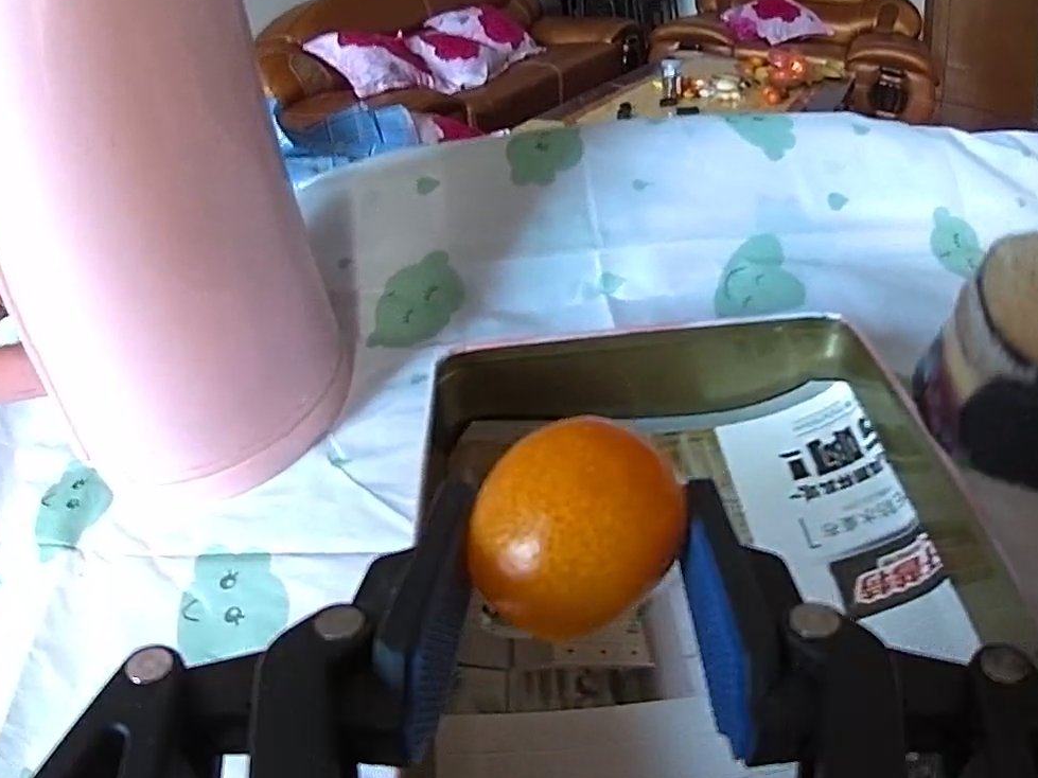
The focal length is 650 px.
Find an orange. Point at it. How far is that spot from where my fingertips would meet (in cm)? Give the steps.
Where the fingertips would meet: at (576, 505), depth ≈ 13.1 cm
Orange: at (575, 527), depth ≈ 9.6 cm
Ahead = object depth − fingertip depth = 9.6 − 13.1 = -3.5 cm
Right of the fingertips ≈ 0.0 cm
Down from the fingertips ≈ -0.6 cm
Distance = √(ahead² + right² + down²) = √((-3.5)² + 0.0² + (-0.6)²) = 3.6 cm
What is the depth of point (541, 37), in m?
3.219
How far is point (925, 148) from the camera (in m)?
0.364
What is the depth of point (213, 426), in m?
0.216
